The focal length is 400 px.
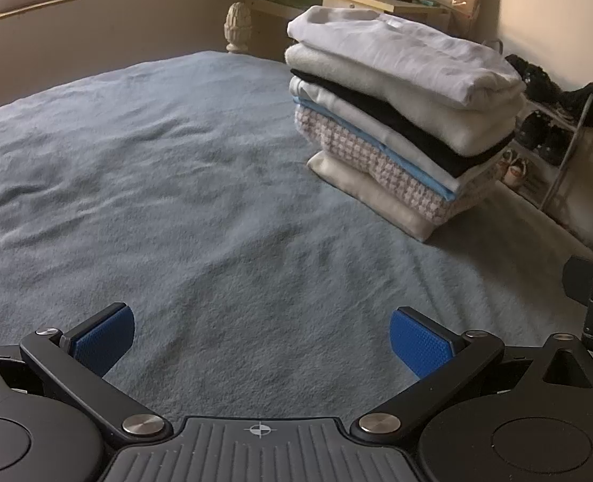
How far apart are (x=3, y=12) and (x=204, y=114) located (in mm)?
1173

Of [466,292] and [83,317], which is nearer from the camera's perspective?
[83,317]

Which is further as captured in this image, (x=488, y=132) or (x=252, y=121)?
(x=252, y=121)

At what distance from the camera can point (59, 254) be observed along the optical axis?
0.436 m

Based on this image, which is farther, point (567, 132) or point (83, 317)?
point (567, 132)

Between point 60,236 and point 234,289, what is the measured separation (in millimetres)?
247

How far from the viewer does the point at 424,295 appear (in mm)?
454

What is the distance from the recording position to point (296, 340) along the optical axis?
404 mm

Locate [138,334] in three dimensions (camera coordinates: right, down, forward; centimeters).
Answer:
(-15.9, 9.7, 37.8)

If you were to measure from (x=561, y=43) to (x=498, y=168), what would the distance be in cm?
103.3

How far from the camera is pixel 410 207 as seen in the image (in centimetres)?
52.2

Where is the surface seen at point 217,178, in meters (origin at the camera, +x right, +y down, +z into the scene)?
(-0.117, -0.093, 0.582)

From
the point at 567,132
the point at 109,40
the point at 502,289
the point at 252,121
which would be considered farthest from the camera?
the point at 109,40

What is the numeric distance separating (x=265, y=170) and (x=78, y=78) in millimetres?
1219

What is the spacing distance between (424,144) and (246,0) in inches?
58.66

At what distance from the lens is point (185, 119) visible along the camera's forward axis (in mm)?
702

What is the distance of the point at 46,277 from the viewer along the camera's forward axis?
0.409 metres

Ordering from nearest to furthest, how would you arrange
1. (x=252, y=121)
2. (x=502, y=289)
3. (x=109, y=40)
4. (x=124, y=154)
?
(x=502, y=289), (x=124, y=154), (x=252, y=121), (x=109, y=40)

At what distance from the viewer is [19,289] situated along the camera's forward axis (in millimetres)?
389

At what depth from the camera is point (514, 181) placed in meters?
1.287

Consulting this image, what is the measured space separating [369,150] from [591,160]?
123.9cm

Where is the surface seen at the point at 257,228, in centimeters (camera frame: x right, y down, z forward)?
(-5.0, -1.6, 50.8)

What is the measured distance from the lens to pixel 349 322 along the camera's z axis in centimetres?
42.2
